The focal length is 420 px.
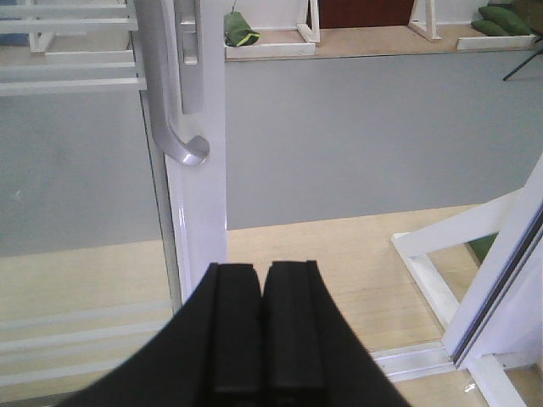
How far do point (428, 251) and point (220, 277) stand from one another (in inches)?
49.98

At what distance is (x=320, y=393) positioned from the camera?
7.1 centimetres

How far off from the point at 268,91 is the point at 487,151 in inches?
44.81

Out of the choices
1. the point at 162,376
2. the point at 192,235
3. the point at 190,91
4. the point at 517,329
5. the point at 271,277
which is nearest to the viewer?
the point at 162,376

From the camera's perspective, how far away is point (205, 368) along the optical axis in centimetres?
7.5

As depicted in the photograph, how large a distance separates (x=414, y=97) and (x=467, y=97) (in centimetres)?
30.0

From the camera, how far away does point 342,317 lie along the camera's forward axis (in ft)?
0.312

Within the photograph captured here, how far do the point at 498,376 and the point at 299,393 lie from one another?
47.45 inches

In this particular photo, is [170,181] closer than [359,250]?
Yes

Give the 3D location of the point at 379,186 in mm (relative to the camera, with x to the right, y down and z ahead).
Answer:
(474, 4, 1697)

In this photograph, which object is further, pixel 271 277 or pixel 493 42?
pixel 493 42

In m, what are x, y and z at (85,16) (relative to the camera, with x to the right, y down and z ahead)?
(-0.184, -0.176, 0.440)

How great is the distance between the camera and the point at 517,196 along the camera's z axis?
2.858 feet

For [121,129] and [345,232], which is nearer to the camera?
[121,129]

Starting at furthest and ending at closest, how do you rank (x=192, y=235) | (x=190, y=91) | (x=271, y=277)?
1. (x=192, y=235)
2. (x=190, y=91)
3. (x=271, y=277)

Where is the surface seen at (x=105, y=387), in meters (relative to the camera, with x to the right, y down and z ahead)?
(-0.025, 0.032, 0.067)

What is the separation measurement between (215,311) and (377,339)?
3.866ft

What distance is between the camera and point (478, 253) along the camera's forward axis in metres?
1.422

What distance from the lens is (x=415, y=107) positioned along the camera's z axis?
2256 mm

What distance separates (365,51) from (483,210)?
2.092 m

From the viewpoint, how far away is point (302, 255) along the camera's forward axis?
1.386 m

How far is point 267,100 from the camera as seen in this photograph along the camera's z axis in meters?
2.252

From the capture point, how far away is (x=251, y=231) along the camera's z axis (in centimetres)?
146.5
